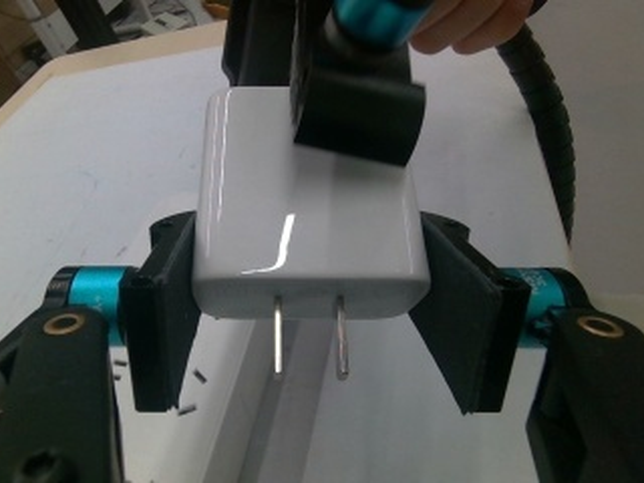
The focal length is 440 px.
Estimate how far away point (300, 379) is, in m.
0.19
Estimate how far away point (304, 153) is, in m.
0.10
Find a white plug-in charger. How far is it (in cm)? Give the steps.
Position in the image: (308, 238)
Opposite edges: (200, 203), (415, 203)
Size in the image = 415 - 200 = 215 px
Real size ~ 4.7 cm
Depth = focal length * real size / size in the image = 440 * 4.7 / 215 = 9.6 cm
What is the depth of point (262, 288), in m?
0.09
